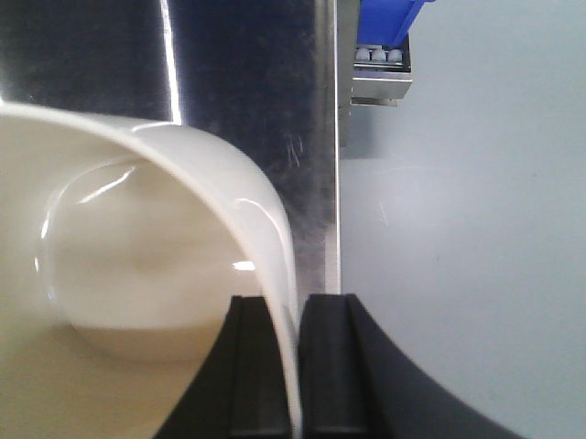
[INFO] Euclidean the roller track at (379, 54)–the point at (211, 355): 99.4 cm
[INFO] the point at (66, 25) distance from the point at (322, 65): 19.9 cm
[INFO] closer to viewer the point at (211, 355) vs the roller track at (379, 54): the point at (211, 355)
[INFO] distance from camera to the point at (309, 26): 33.3 cm
